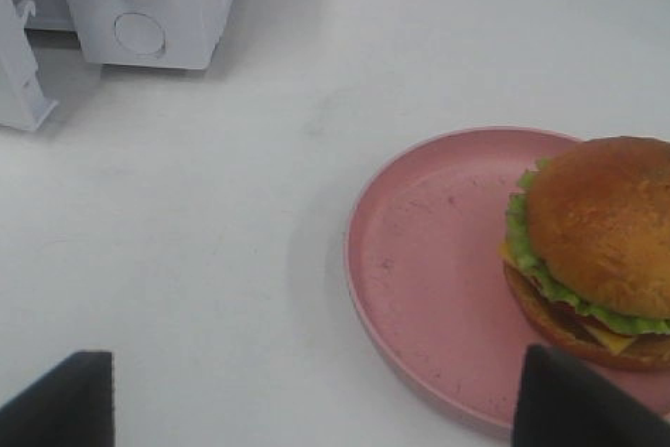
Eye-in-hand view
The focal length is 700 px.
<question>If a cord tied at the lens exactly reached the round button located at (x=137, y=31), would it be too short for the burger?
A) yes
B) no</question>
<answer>B) no</answer>
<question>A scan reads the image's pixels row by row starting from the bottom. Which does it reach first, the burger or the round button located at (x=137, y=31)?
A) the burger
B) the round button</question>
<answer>A) the burger</answer>
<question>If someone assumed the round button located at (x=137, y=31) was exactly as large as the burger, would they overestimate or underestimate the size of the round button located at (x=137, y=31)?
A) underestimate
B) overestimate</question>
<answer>B) overestimate</answer>
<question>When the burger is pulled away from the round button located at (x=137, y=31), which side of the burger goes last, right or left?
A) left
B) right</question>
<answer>A) left</answer>
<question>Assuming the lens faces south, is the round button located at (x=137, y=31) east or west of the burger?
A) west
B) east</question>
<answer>B) east</answer>
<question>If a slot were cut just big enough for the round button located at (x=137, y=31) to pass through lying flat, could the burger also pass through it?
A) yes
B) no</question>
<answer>B) no</answer>
